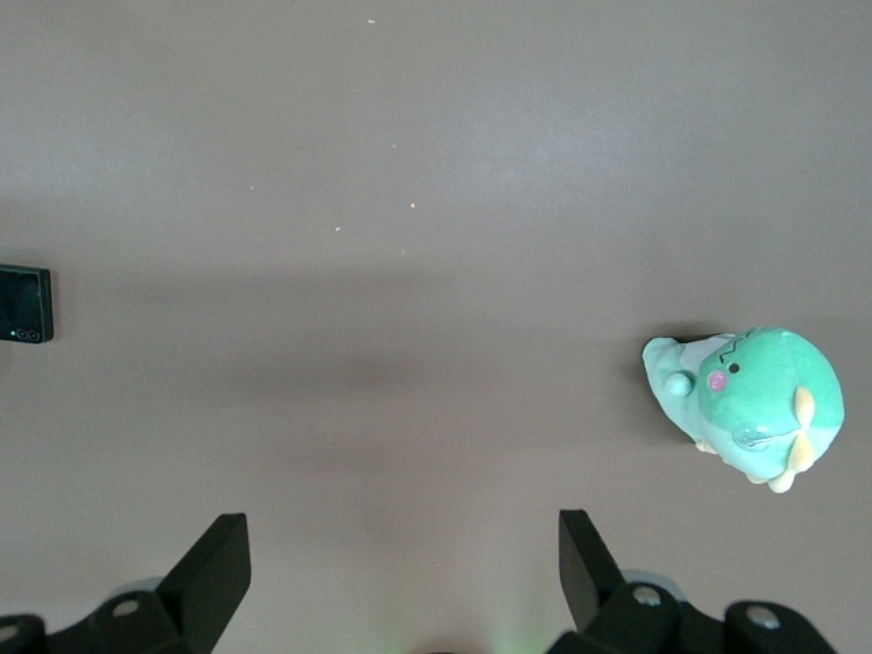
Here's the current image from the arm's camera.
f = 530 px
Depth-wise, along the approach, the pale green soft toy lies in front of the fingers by two hundred thirty-seven millimetres.
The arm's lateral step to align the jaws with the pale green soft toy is two hundred fifty-seven millimetres right.
